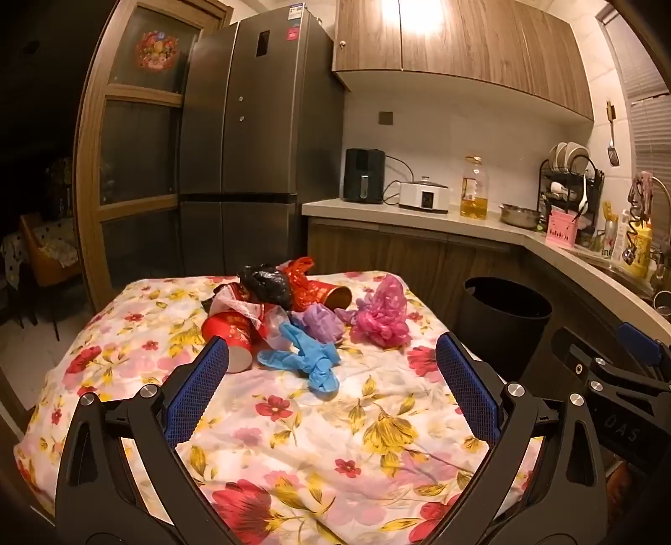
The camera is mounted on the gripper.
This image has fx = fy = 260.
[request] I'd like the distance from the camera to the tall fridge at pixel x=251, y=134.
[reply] 95 cm
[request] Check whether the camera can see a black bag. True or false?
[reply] true
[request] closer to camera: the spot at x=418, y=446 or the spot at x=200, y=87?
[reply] the spot at x=418, y=446
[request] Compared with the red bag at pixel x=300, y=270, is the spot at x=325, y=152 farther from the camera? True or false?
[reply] true
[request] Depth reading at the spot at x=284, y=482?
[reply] 18 cm
